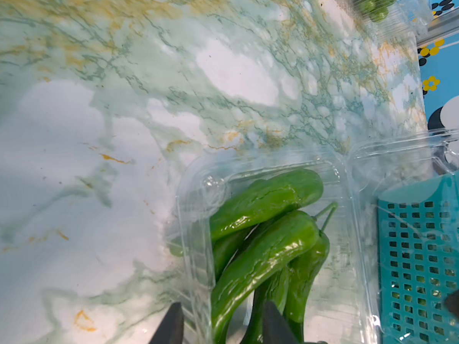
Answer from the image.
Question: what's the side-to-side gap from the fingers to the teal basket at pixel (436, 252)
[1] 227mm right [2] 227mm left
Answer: [1] 227mm right

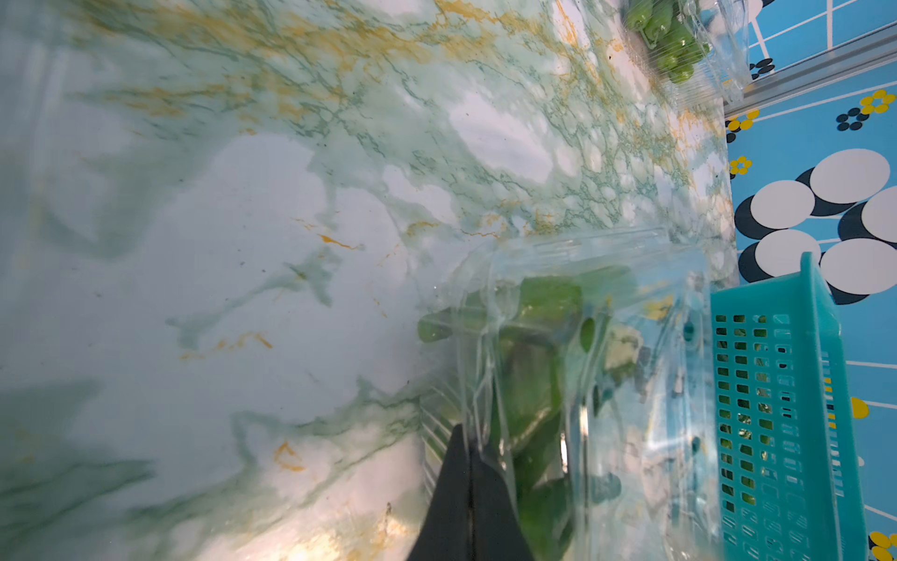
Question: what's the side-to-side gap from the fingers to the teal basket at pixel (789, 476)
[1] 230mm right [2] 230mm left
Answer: [1] 230mm right

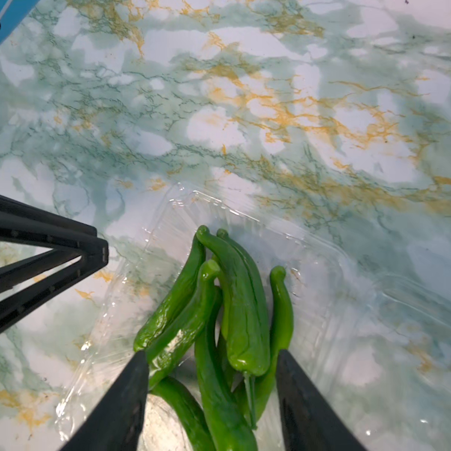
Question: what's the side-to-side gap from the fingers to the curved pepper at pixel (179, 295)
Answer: 20mm left.

